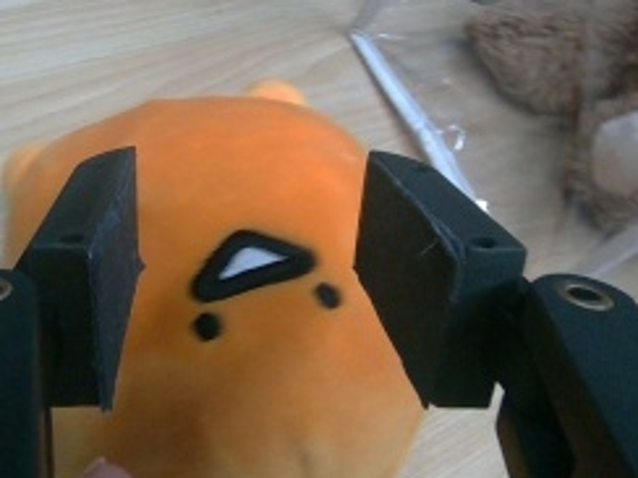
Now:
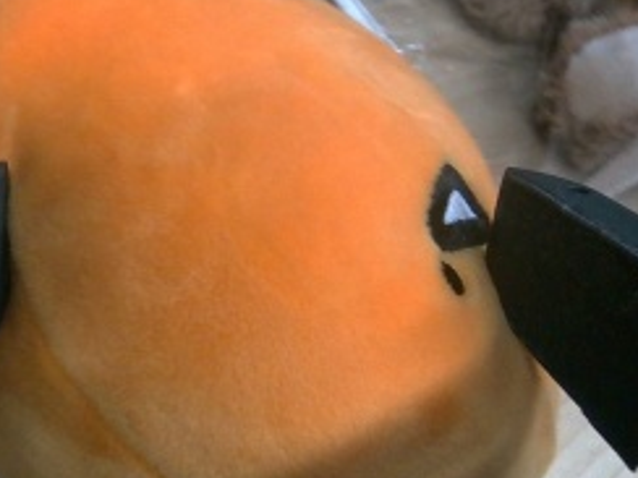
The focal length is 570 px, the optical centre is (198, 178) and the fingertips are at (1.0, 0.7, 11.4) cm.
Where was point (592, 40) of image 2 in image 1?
[608, 120]
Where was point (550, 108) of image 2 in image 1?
[574, 177]
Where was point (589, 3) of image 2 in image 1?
[608, 85]
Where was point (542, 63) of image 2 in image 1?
[568, 137]
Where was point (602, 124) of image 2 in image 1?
[618, 194]
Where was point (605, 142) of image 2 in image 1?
[621, 209]
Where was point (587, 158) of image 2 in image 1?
[608, 221]
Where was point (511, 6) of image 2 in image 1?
[540, 85]
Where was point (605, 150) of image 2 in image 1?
[622, 216]
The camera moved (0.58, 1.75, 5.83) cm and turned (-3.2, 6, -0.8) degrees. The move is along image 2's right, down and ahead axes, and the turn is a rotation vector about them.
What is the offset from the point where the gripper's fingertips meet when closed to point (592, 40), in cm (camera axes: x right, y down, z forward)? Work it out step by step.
Match in image 1: (608, 120)
Lens distortion: small
Corrected for the turn = (608, 120) rotated by (3.2, -6, 0.8) degrees = (527, 97)
Parallax in x = 527 - 592 = -65 px
Pixels from centre = 527 - 198 = 329 px
Depth = (focal length × move right - pixels from centre × move ahead) / parallax = (570 × 0.58 - 329 × 5.83) / (-65) = (330.6 - 1918.07) / (-65) = -1587.47 / (-65) = 24.4 cm
Right of the camera ≈ 17.0 cm
Down from the camera ≈ -6.0 cm
From the fingertips = (right, down, depth) - fingertips = (17.0, -6.0, 24.4) - (1.0, 0.7, 11.4) = (16.0, -6.7, 13.0) cm
Would the fingertips close on that exact spot? no
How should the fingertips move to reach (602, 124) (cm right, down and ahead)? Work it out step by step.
Match in image 1: (618, 194)
Lens distortion: small
Corrected for the turn = (618, 194) rotated by (3.2, -6, 0.8) degrees = (532, 167)
Parallax in x = 532 - 602 = -70 px
Pixels from centre = 532 - 198 = 334 px
Depth = (focal length × move right - pixels from centre × move ahead) / parallax = (570 × 0.58 - 334 × 5.83) / (-70) = (330.6 - 1947.22) / (-70) = -1616.62 / (-70) = 23.1 cm
Right of the camera ≈ 16.6 cm
Down from the camera ≈ -2.2 cm
From the fingertips = (right, down, depth) - fingertips = (16.6, -2.2, 23.1) - (1.0, 0.7, 11.4) = (15.6, -2.9, 11.7) cm
Would the fingertips close on that exact spot? no
